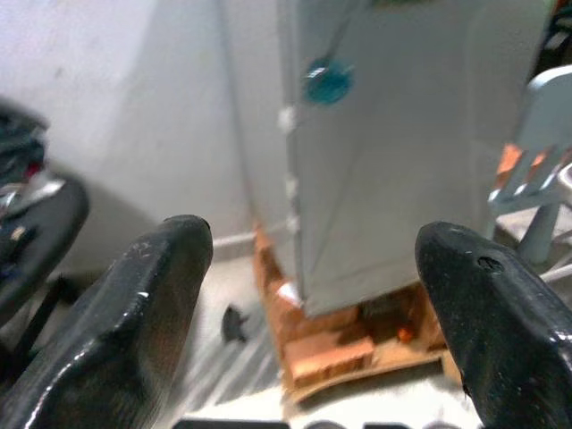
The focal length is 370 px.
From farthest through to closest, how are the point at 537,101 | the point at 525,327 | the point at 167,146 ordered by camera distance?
the point at 167,146, the point at 537,101, the point at 525,327

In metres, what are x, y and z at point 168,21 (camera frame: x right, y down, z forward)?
(-0.276, -0.452, 0.832)

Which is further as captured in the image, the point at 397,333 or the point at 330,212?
the point at 397,333

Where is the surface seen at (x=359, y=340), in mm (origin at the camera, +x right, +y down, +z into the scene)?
(177, 303, 885)

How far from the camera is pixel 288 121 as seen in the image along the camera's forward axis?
0.515 metres

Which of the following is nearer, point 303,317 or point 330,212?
point 330,212

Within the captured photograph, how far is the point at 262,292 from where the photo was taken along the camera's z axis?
1.088 meters

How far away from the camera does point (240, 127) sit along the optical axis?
0.981m

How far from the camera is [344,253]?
67.4cm

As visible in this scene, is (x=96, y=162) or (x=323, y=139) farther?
(x=96, y=162)

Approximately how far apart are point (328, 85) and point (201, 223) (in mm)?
411

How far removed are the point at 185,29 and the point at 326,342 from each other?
2.708 feet

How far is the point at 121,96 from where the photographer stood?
2.917 feet

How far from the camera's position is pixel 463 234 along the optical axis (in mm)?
87

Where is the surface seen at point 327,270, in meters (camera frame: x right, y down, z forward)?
(0.076, 0.102, 0.688)

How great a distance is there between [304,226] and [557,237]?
3.013ft

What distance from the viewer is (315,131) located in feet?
1.639

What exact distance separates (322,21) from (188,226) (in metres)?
0.407

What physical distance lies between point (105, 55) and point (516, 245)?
1310 millimetres

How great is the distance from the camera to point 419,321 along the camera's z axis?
2.992 feet

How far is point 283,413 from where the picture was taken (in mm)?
835

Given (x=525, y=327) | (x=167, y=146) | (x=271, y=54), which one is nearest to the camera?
(x=525, y=327)

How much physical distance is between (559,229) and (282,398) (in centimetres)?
92.9
